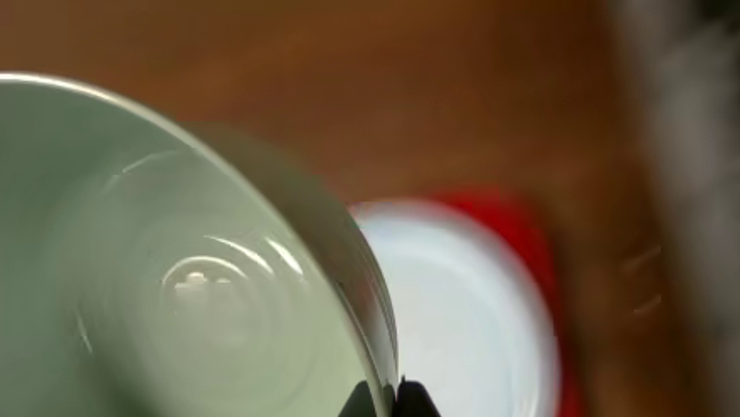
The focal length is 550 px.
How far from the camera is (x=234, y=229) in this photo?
0.146 metres

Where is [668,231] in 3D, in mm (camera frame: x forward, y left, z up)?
(285, -159, -12)

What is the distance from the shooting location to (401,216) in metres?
0.350

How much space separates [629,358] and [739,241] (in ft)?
0.266

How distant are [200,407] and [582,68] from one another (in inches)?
11.27

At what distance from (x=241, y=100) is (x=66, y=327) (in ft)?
1.022

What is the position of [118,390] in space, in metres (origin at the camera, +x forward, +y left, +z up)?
(0.157, 0.072, -0.052)

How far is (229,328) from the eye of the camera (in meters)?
0.153

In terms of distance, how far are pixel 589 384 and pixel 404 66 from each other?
0.772 ft

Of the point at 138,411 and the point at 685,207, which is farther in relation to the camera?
the point at 685,207

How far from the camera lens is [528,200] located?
321mm

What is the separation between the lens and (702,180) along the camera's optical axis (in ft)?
0.931

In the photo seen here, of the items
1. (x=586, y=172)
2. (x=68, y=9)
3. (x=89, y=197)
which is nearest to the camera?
(x=89, y=197)

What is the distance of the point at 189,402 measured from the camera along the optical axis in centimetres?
15.8

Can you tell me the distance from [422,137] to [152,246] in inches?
9.52

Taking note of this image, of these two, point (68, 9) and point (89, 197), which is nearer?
point (89, 197)

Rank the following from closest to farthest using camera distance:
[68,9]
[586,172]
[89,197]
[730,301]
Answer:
[89,197], [730,301], [586,172], [68,9]

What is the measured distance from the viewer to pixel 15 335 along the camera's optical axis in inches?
5.57

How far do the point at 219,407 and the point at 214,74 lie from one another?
35.5 centimetres

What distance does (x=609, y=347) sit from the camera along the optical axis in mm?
282

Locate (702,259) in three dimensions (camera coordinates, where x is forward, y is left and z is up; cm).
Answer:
(27.4, -17.1, -2.6)

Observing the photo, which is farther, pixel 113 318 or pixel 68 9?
pixel 68 9

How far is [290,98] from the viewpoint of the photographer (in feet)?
1.372
